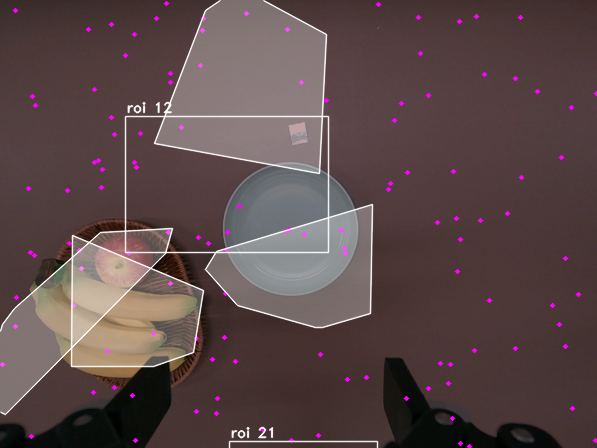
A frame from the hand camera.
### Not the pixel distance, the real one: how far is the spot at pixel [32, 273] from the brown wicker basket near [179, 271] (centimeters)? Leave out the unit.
24.9

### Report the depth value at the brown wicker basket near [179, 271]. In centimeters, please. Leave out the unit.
54.5

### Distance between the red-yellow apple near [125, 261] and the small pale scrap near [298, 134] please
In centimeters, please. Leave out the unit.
30.4

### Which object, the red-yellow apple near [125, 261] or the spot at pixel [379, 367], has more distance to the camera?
spot at pixel [379, 367]

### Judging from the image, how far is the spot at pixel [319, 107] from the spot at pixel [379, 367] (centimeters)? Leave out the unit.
41.8

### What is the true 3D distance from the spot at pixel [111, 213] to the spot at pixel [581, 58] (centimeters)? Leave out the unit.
72.5

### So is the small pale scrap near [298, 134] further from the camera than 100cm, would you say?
No.

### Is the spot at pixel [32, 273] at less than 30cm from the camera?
No.

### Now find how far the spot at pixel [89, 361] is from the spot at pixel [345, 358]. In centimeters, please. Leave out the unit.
38.5

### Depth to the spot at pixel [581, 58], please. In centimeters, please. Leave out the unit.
50.7

